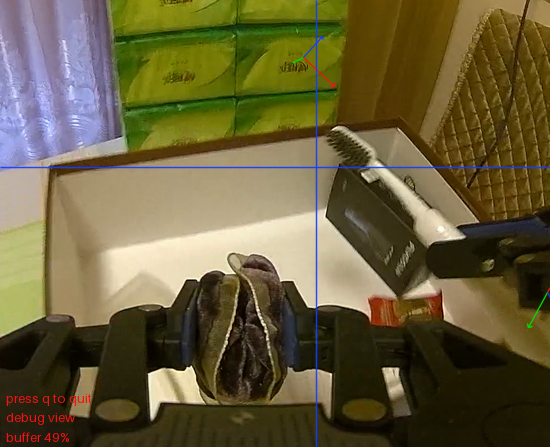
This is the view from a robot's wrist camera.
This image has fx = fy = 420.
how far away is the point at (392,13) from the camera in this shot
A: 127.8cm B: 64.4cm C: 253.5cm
B
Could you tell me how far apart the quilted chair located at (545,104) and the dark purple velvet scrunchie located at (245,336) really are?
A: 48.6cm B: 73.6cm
B
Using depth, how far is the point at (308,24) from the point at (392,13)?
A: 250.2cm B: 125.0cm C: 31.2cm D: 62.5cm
C
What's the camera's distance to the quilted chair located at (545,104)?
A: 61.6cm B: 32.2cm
A
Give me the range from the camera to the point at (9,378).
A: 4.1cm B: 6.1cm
B
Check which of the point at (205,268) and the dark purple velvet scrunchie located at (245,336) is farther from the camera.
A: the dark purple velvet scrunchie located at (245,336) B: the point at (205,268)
B
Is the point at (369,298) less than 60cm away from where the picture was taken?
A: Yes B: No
A
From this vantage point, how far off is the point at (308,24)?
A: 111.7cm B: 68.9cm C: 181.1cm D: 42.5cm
D
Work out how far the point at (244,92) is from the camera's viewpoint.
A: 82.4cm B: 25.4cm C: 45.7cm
C
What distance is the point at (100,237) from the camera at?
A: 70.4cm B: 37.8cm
B
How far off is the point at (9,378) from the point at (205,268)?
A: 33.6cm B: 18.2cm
A
